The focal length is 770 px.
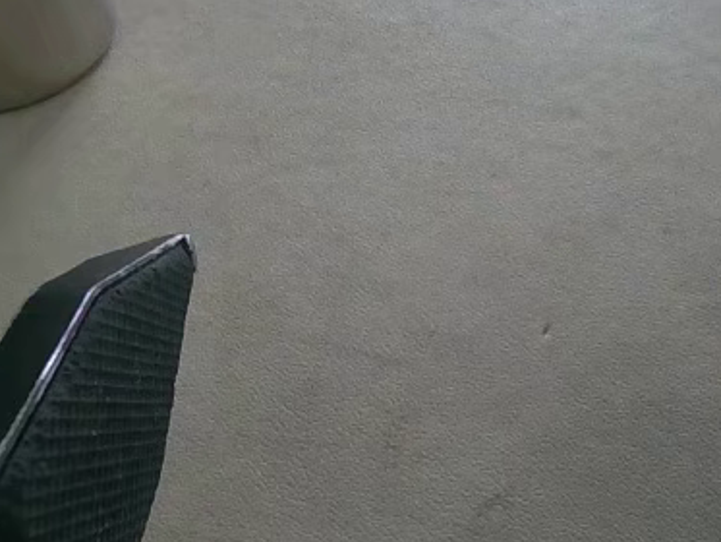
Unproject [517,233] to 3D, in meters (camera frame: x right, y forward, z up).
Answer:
(0.028, 0.133, 0.007)

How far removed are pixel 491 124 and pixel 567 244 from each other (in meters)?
0.032

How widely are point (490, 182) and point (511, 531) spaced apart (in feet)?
0.204

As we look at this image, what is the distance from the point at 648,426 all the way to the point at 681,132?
0.060 m

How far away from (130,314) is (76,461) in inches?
0.70

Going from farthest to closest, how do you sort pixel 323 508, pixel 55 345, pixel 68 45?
pixel 68 45, pixel 323 508, pixel 55 345

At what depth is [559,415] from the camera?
11.5 cm

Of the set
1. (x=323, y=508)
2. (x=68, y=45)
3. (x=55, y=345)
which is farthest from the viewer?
(x=68, y=45)

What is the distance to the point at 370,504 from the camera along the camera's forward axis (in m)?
0.111

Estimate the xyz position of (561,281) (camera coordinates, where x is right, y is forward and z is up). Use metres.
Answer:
(0.034, 0.127, -0.002)

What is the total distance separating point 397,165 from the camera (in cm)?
14.5

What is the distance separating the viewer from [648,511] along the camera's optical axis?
4.14 inches

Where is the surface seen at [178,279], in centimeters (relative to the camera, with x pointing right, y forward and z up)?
(-2.3, 9.8, -0.1)

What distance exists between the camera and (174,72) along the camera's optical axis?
0.166 m

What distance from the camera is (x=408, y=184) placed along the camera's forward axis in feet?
0.466

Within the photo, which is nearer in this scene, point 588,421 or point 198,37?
point 588,421

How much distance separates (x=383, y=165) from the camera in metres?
0.145

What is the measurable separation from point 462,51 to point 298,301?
6.8cm

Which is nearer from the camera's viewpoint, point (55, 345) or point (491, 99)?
point (55, 345)

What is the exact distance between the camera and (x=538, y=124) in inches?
5.74

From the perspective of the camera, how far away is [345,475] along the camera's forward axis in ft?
0.373

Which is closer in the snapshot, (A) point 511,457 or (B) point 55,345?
(B) point 55,345

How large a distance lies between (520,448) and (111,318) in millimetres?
64
